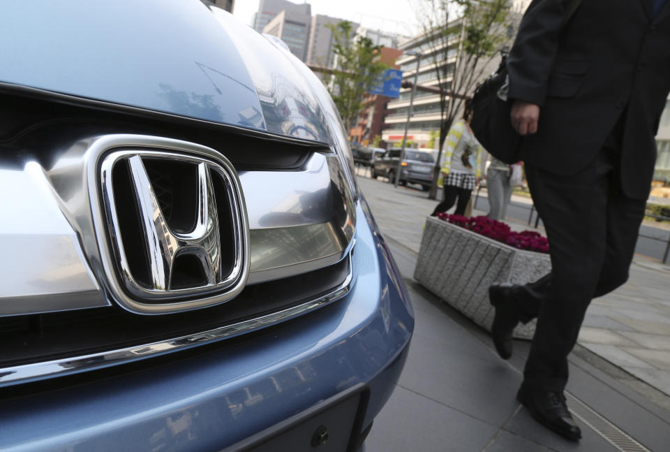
What is the depth value of the suit trouser seen at (576, 258)? Answer in m. Answer in JSON. Answer: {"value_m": 2.07}
The suit trouser seen at (576, 258) to the black dress shoe seen at (503, 317), how far? Answer in m. Answer in JSON. Answer: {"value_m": 0.44}
